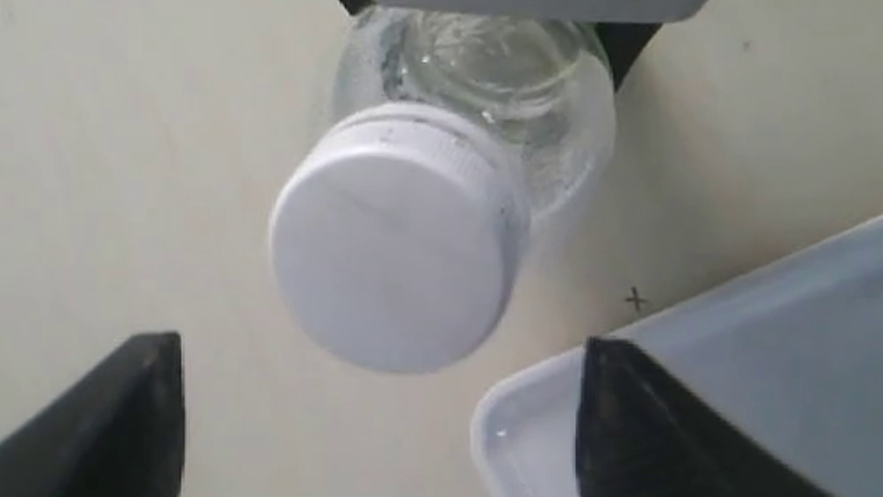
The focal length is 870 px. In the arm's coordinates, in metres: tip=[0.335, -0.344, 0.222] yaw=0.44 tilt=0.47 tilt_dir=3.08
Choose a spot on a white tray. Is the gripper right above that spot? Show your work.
White tray: pixel (819, 350)
Spot straight below the gripper: (435, 359)
Gap right in the image ≈ 0.067 m
Gap up in the image ≈ -0.062 m
Image right, in the arm's axes = (cos(yaw), sin(yaw)) = (cos(0.44), sin(0.44)) = (0.905, 0.426)
Image up, in the arm's axes = (-sin(yaw), cos(yaw)) = (-0.426, 0.905)
Move = gap right · image right + gap up · image up = 0.067 · (0.905, 0.426) + (-0.062) · (-0.426, 0.905) = (0.087, -0.028) m
Goal = tip + move = (0.335, -0.344) + (0.087, -0.028) = (0.422, -0.372) m
Distance to move = √(0.087² + (-0.028)²) = 0.091 m
Lined up (within 0.02 m)? 0.091 ≥ 0.02, so no
